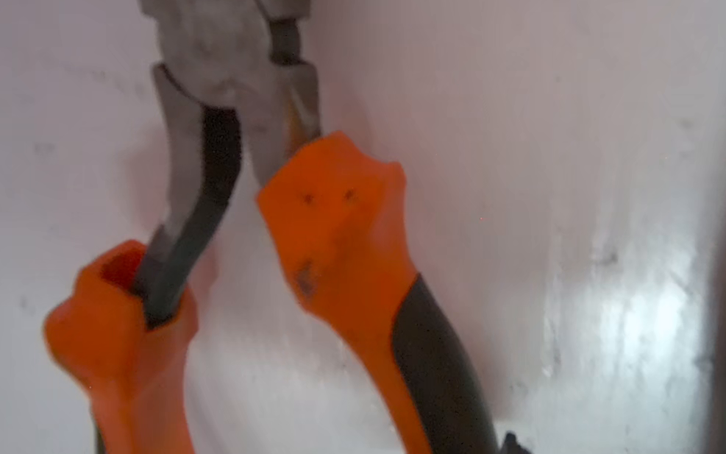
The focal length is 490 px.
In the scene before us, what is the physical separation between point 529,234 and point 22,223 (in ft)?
0.342

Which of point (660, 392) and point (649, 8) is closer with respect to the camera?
point (649, 8)

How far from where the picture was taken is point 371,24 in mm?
77

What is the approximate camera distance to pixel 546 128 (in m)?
0.075

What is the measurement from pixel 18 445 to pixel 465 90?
15.2cm

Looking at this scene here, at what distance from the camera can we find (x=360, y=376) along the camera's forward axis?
0.111 m

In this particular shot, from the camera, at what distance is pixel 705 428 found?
3.52 inches

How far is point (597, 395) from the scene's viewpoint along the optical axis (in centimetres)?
9.4

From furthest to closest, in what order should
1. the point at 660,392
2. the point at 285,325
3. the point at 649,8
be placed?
the point at 285,325 → the point at 660,392 → the point at 649,8

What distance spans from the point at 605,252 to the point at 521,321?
0.068 feet

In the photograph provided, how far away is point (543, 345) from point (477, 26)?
5.8 centimetres

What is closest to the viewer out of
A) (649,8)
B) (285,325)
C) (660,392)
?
(649,8)

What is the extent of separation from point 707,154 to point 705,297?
1.01 inches

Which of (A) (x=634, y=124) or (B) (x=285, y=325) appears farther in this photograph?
(B) (x=285, y=325)

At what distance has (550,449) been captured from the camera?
104 mm

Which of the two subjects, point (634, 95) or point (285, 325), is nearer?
point (634, 95)

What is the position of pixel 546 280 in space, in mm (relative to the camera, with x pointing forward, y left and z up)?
(87, -34, -9)

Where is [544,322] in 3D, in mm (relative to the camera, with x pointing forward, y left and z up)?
(91, -35, -17)

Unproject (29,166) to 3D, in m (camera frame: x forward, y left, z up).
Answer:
(0.111, 0.063, 0.012)

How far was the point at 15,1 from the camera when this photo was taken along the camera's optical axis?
3.77 inches

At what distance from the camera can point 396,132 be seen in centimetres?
8.4

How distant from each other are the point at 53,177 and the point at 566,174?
99 millimetres

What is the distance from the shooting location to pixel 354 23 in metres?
0.078
